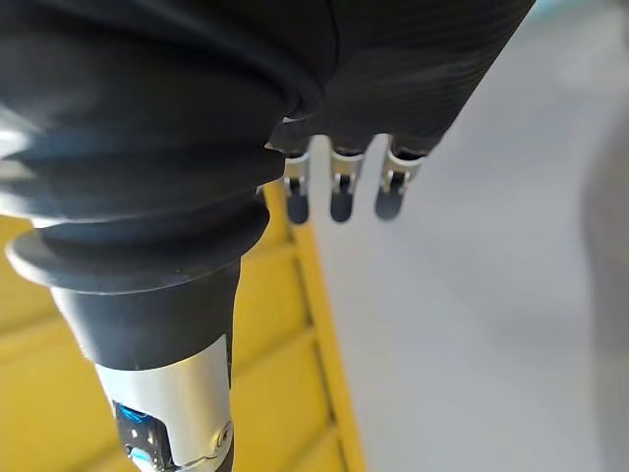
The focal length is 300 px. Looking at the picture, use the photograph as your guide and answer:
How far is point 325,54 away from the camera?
64 mm

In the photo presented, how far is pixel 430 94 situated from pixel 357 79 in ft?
0.068

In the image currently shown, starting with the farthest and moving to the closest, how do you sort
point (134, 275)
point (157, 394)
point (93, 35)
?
point (157, 394), point (134, 275), point (93, 35)

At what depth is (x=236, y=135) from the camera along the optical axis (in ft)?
0.199

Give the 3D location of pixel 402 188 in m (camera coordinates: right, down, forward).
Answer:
(0.050, -0.032, 0.161)

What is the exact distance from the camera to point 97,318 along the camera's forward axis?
0.069 m

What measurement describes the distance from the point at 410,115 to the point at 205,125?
0.060 m

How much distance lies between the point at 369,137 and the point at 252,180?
0.174ft

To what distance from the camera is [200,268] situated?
2.53 inches

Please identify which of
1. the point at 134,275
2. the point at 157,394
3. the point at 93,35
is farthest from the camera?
the point at 157,394

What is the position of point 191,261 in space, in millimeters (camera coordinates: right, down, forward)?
(-25, 3, 63)

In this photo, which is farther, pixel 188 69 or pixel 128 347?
pixel 128 347

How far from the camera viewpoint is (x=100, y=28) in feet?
0.126

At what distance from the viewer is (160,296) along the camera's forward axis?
0.070 meters

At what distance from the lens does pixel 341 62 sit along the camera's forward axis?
0.068m

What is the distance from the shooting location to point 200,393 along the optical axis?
0.086m

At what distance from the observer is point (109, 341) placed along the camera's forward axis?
0.072m

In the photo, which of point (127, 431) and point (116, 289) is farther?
point (127, 431)

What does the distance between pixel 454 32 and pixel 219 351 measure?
0.097 meters

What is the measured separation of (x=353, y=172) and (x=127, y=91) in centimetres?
13.3

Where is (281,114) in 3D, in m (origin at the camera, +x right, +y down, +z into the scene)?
(-0.006, -0.030, 0.068)

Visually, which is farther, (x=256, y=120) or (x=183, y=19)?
(x=256, y=120)

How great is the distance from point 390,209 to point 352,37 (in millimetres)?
127
